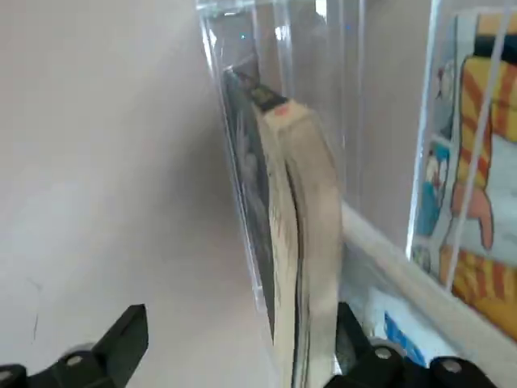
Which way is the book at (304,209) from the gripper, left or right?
right

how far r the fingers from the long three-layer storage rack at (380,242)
8.2 cm

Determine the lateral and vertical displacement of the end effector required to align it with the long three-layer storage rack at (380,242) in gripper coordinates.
right 7.5 cm, then up 2.7 cm

